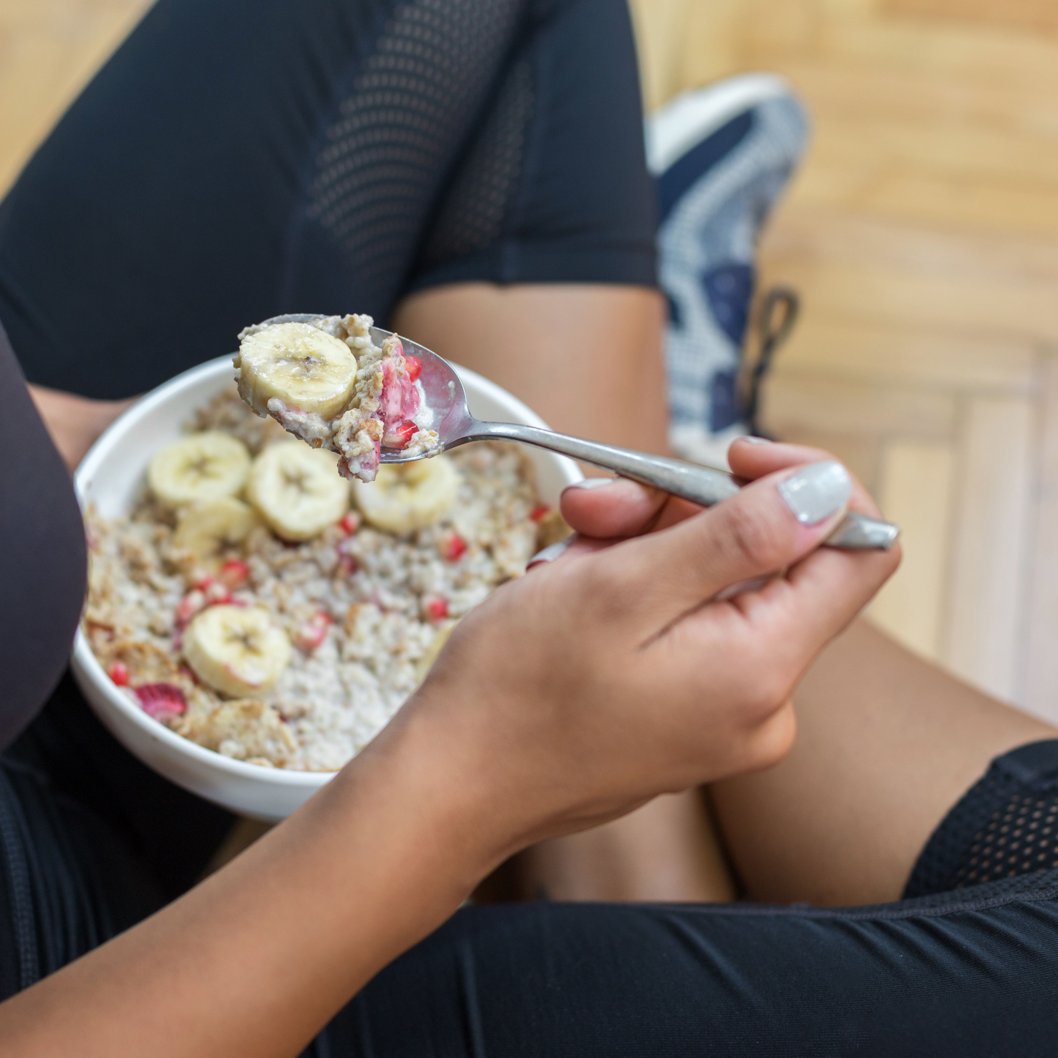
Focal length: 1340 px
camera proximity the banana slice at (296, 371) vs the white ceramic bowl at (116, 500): banana slice
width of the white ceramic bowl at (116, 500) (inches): 6.1
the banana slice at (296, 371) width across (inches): 1.2
